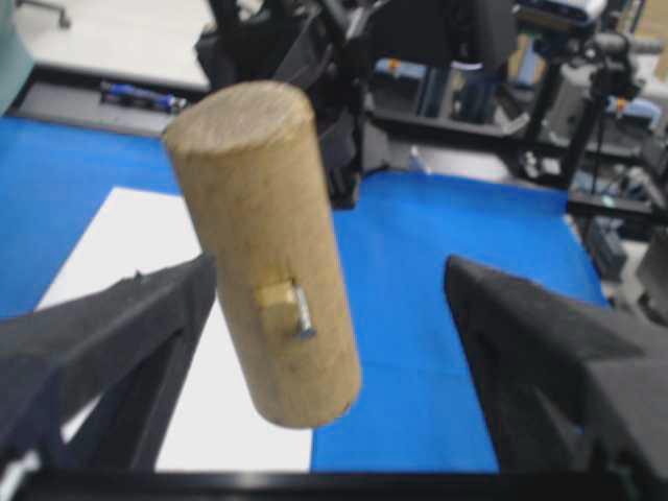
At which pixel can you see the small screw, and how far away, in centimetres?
(x=303, y=312), 19.5 cm
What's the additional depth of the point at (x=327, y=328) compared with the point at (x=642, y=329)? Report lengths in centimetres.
10.4
